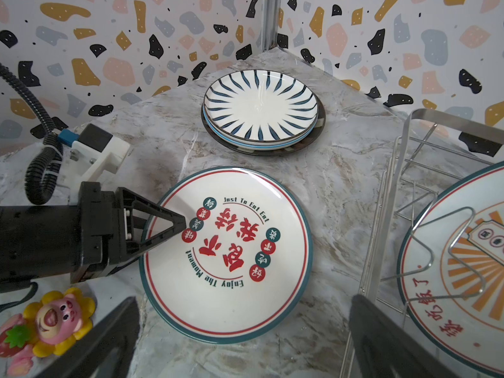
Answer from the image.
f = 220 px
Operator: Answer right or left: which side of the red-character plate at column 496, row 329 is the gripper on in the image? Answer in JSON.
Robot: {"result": "left"}
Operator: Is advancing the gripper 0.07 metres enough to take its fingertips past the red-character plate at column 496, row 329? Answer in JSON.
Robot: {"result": true}
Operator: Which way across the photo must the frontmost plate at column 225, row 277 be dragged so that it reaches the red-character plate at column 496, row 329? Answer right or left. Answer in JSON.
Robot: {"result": "right"}
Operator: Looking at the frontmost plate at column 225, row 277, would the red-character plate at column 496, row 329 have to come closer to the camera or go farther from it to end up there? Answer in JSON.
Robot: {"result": "farther"}
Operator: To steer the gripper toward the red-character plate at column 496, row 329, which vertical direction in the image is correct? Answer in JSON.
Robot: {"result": "down"}
